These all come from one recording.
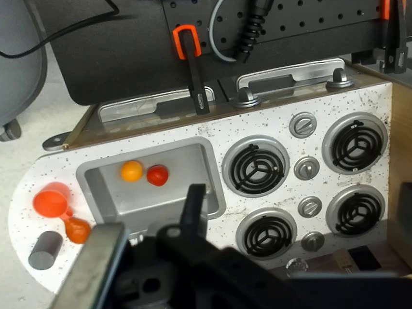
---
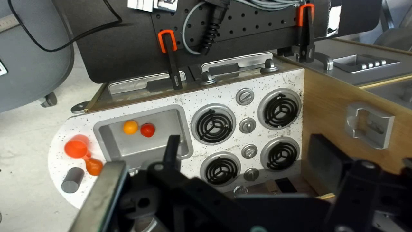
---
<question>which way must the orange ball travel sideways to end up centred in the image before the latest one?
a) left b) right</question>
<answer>b)</answer>
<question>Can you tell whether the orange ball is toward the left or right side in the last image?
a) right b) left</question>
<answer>b)</answer>
